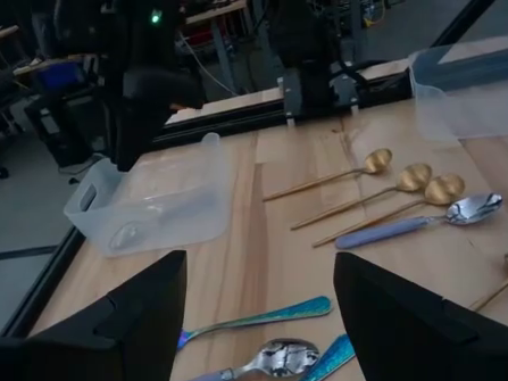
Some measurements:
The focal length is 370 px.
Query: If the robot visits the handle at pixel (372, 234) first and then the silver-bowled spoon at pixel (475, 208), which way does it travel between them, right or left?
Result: Right
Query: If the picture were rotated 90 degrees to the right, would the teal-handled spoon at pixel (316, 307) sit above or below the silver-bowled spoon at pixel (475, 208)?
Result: Above
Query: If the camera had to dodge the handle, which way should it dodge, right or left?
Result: Left
